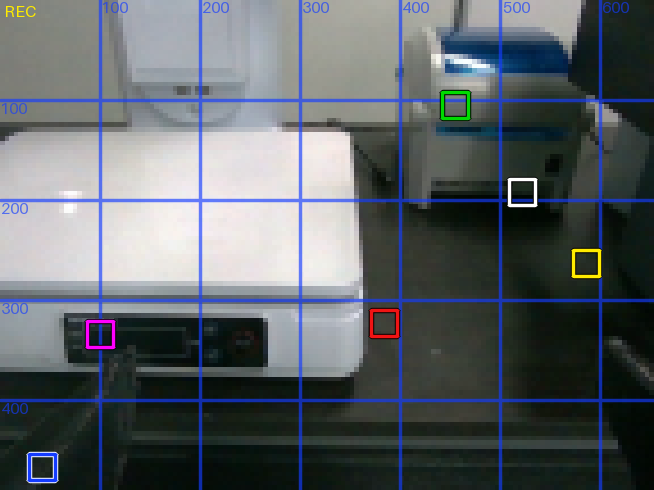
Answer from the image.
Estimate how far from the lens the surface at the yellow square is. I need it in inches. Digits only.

21.0

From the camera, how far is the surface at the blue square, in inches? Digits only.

2.8

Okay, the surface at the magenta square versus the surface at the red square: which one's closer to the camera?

surface at the magenta square

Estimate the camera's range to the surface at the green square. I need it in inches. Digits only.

21.8

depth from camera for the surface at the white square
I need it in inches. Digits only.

24.3

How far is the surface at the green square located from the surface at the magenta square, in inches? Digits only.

15.3

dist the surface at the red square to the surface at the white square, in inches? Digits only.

10.4

